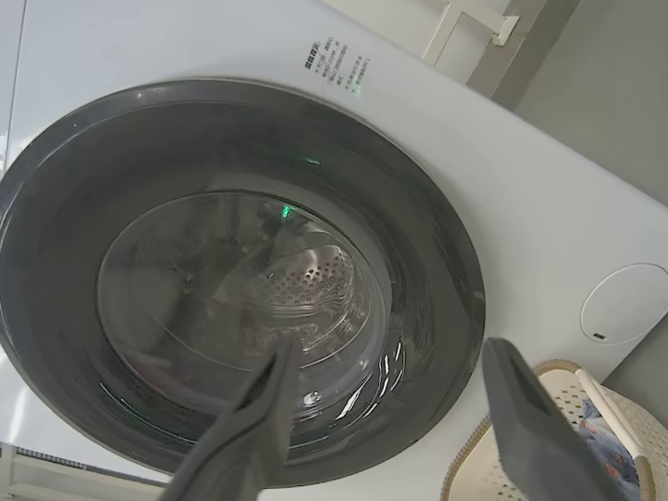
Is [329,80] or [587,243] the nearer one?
[329,80]

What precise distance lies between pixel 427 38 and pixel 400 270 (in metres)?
0.878

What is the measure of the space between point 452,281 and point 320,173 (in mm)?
152

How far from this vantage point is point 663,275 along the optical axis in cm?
45.5

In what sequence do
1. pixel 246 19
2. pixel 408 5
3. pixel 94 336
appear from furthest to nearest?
pixel 408 5, pixel 94 336, pixel 246 19

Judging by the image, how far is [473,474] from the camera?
56.0 cm

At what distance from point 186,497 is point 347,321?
1.488 ft

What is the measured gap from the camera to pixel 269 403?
8.4 cm

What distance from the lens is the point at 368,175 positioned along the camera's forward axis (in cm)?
36.3

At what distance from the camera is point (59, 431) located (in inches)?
21.18

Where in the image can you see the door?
[230,277]

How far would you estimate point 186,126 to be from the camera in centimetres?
35.6

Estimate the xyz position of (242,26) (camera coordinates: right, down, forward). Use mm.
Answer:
(-67, -164, 350)

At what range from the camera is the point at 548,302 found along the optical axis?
46.6 cm

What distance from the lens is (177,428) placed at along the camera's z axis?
530 mm

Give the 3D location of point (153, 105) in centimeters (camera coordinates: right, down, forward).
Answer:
(-12.9, -10.4, 34.6)

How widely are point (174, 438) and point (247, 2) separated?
1.477 feet

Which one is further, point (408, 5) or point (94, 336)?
point (408, 5)
